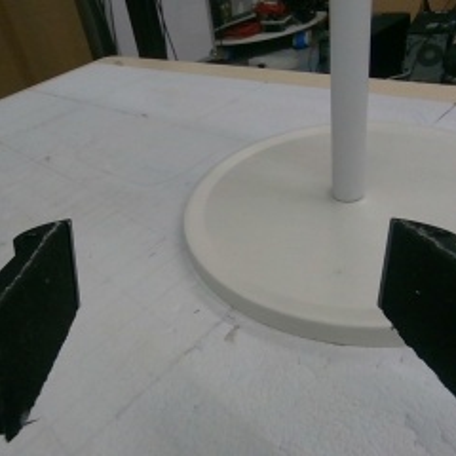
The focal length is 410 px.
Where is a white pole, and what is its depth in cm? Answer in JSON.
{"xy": [344, 164], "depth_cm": 23.5}
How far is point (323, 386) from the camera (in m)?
0.169
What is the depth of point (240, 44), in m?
2.578
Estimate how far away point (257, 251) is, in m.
0.228
